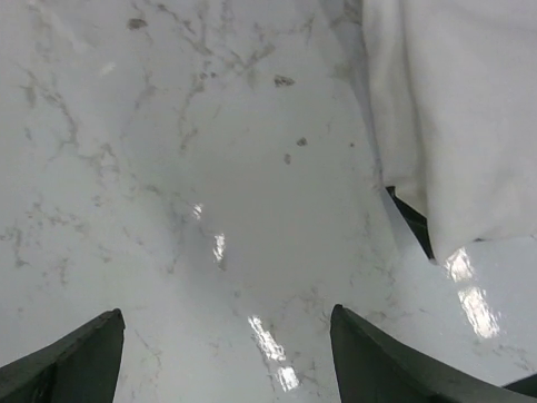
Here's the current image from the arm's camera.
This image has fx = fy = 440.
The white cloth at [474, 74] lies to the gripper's right.
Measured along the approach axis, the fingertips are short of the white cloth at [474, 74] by 113 mm.
